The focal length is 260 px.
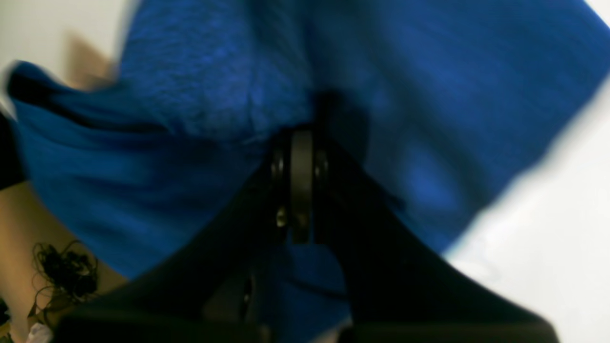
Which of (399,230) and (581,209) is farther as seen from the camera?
(581,209)

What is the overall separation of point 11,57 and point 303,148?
0.956ft

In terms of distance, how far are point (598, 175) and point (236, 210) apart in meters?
0.151

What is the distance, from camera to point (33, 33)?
20.1cm

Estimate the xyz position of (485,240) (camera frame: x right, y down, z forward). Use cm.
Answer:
(9.0, 3.4, 13.0)

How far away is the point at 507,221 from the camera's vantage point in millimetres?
126

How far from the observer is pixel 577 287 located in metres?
0.122

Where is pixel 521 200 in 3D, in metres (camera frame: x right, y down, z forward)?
(0.101, 0.014, 0.121)

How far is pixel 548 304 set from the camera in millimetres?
128

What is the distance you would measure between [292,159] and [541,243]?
4.99 inches

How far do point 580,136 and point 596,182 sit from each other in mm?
22

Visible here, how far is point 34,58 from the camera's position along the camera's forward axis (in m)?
0.207

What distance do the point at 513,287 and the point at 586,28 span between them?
0.118 meters

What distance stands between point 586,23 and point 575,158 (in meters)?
0.054

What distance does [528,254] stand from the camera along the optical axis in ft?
0.414

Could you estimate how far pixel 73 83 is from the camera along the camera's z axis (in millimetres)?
197

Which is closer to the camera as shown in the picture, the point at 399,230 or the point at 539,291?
the point at 399,230

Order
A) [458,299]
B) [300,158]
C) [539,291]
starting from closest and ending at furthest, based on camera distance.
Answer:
[458,299] < [300,158] < [539,291]

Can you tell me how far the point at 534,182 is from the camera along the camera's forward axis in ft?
0.382

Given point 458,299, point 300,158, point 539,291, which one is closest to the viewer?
point 458,299

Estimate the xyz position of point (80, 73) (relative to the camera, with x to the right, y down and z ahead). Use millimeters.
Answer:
(-169, -74, 193)

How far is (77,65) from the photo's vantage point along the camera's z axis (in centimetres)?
19.3

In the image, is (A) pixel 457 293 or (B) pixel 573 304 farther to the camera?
(B) pixel 573 304
